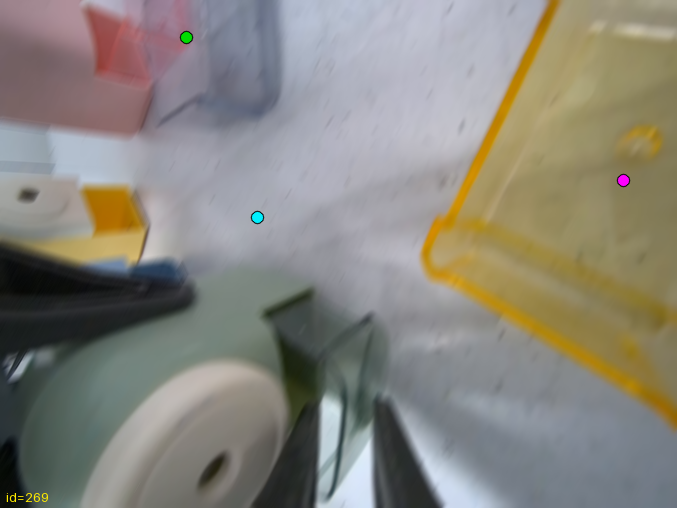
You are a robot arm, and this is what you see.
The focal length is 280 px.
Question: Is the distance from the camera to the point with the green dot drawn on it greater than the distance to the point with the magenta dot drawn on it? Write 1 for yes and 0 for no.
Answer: 1

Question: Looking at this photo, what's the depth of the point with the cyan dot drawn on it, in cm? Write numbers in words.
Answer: fourteen centimetres

